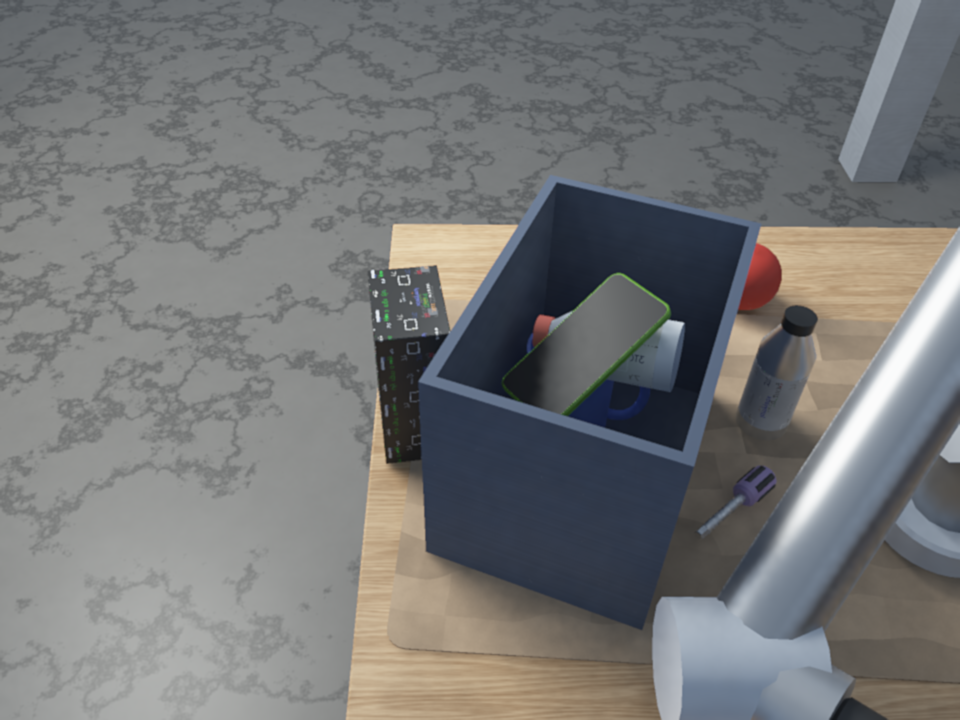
Estimate how far from the lens the screwdriver @ (743, 495) is.
(A) 793 mm (B) 1739 mm
A
Figure out whether the bottle @ (778, 375) or the point at (897, 351) is nearer the camera.
(A) the bottle @ (778, 375) (B) the point at (897, 351)
B
distance camera the phone @ (587, 346)
(A) 1441 mm (B) 709 mm
B
quick q: the point at (463, 498) under 300 mm from the cam?
(A) No (B) Yes
A
